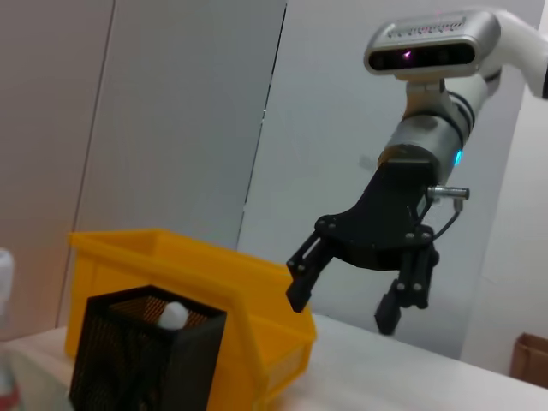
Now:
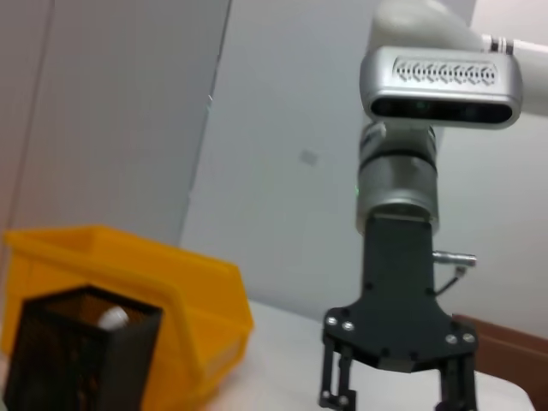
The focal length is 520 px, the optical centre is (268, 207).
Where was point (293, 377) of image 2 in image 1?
[359, 390]
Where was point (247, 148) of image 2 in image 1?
[307, 154]
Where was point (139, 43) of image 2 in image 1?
[200, 48]
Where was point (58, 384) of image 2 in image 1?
[121, 386]
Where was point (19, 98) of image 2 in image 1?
[85, 102]
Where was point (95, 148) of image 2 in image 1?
[157, 153]
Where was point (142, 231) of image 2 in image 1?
[202, 238]
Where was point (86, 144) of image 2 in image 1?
[149, 149]
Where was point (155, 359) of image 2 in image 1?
[218, 364]
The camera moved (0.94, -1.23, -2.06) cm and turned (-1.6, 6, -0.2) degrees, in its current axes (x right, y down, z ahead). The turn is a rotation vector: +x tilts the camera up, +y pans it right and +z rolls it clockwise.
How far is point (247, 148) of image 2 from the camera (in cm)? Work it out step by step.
Same point in image 1: (307, 154)
Lens distortion: small
Without the rotation = (307, 154) rotated by (1.6, -6, 0.2) degrees = (253, 139)
Parallax in y = 139 − 148 = -9 px, too small to triangulate
Depth by eye ≈ 92.2 cm
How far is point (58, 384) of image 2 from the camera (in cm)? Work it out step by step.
Same point in image 1: (121, 386)
Lens distortion: small
Without the rotation = (121, 386) rotated by (1.6, -6, 0.2) degrees = (61, 375)
Parallax in y = 375 − 384 = -9 px, too small to triangulate
Depth by eye ≈ 34.2 cm
